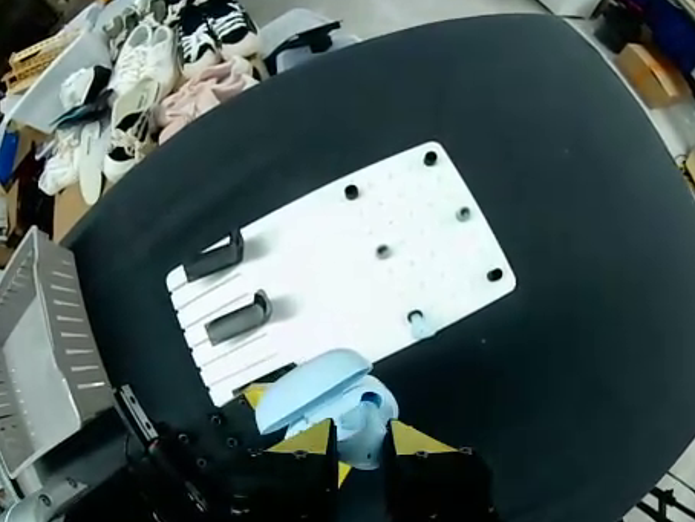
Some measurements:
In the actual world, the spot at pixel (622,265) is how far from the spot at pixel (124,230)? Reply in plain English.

The Euclidean distance from the spot at pixel (622,265) to the spot at pixel (124,230) measures 569 mm.

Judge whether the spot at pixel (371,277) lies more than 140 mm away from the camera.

Yes

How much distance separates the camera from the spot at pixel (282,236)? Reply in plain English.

The depth at the spot at pixel (282,236) is 286 mm.

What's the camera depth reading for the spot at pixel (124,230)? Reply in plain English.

The z-distance from the camera to the spot at pixel (124,230) is 317 mm.

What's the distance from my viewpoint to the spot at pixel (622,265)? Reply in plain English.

In camera coordinates, the spot at pixel (622,265) has a depth of 262 mm.

